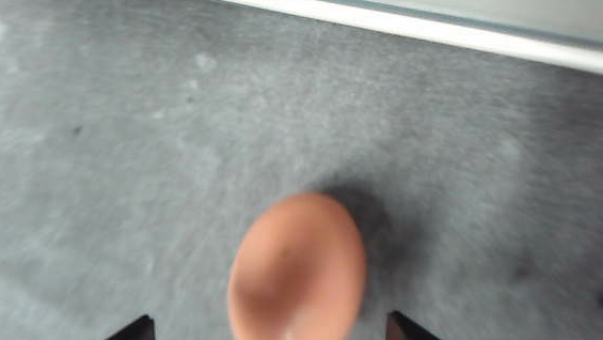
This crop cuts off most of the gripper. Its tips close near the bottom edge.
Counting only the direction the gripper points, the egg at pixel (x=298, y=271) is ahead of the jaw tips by 2.3cm.
